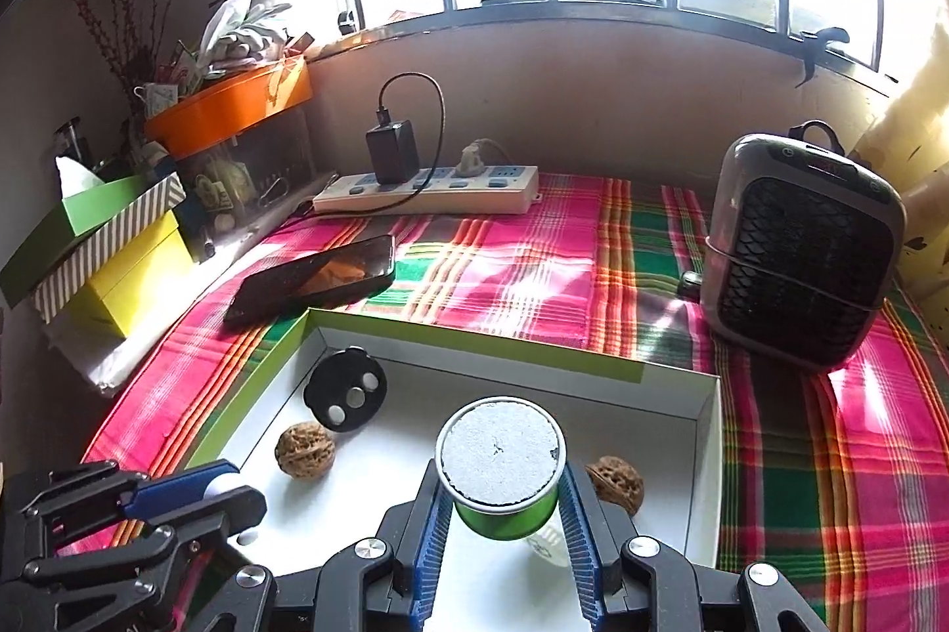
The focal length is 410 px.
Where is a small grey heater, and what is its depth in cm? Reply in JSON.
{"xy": [800, 258], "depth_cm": 16.6}
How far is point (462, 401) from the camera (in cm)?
21.9
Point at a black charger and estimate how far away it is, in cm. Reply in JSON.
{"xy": [391, 151], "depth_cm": 37.1}
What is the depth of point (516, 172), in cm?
38.6
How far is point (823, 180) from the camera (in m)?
0.136
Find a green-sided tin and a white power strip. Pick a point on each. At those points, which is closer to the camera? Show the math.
Green-sided tin: pixel (500, 477), depth: about 9.8 cm
White power strip: pixel (431, 191), depth: about 37.6 cm
Comparison: 9.8 < 37.6
Closer: green-sided tin
